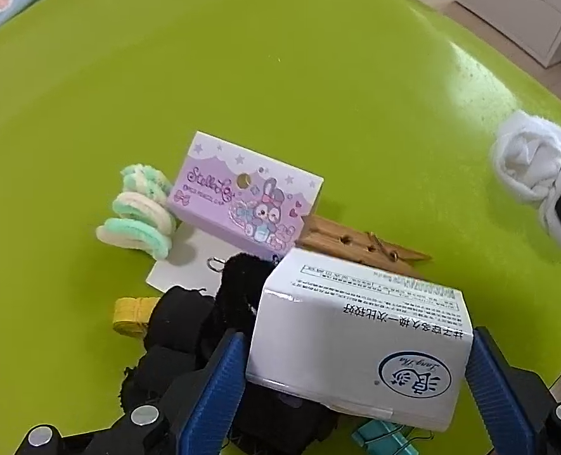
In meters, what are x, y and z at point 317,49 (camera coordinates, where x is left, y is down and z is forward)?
(-0.022, -0.123, 0.249)

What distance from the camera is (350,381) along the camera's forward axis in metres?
0.106

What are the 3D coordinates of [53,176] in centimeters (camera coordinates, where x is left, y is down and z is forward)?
(14.6, -3.3, 21.7)

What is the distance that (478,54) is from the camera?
25.0 cm

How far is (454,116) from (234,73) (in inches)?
5.63

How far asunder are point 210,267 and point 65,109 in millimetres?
177

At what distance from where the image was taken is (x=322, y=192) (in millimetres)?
194

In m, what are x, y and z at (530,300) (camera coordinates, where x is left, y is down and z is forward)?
(-0.118, 0.035, 0.157)

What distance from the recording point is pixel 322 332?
10.9 centimetres

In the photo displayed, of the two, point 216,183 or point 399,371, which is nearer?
point 399,371

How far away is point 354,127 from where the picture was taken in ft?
0.699

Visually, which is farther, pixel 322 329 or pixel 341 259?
pixel 341 259

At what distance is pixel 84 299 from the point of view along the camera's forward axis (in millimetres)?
178

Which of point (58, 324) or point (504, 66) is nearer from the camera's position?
point (58, 324)

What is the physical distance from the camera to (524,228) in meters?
0.176

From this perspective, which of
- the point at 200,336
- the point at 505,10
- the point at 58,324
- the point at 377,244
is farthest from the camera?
the point at 505,10

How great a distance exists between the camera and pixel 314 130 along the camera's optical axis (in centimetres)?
21.4

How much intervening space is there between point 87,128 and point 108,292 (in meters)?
0.118

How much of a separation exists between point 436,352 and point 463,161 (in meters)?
0.135

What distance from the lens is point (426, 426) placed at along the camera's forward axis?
0.099m

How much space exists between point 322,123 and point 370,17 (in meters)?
0.126

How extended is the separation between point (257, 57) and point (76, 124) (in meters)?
0.132

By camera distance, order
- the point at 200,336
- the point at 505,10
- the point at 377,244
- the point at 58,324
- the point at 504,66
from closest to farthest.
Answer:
the point at 200,336
the point at 377,244
the point at 58,324
the point at 504,66
the point at 505,10
